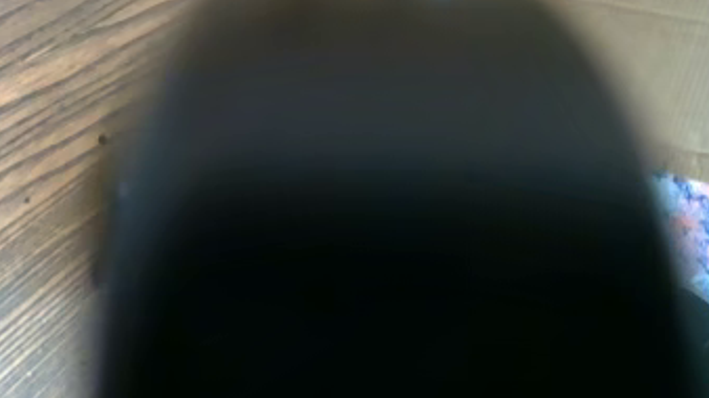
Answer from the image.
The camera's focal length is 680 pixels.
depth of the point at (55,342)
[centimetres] 27.0 cm or so.
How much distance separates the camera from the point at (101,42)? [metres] About 0.243 m.
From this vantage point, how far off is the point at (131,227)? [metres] Maybe 0.287 m.
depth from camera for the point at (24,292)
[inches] 9.7 in or so.
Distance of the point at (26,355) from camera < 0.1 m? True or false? False
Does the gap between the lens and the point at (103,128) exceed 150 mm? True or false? True
